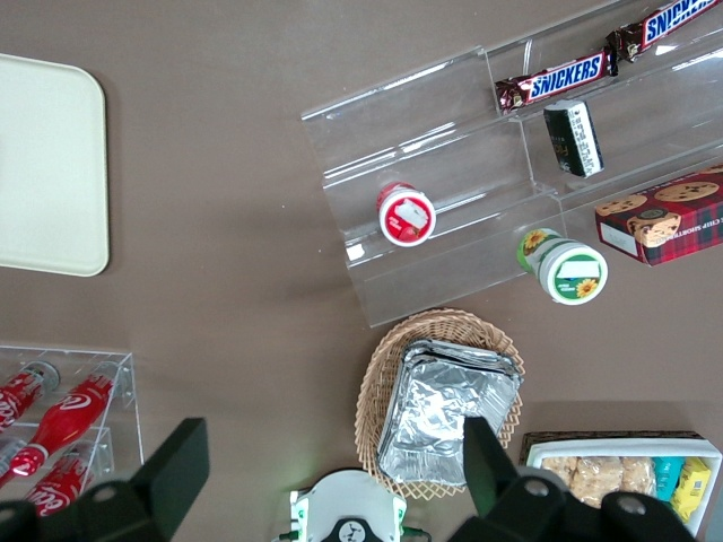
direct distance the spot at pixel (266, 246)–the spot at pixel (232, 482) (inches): 15
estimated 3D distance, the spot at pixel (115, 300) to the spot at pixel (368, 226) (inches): 14
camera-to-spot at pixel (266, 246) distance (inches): 24
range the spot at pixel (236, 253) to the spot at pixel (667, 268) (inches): 23
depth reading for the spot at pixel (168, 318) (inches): 25
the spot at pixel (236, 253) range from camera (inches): 24
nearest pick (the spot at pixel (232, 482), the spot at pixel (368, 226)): spot at pixel (368, 226)
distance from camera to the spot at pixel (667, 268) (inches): 25
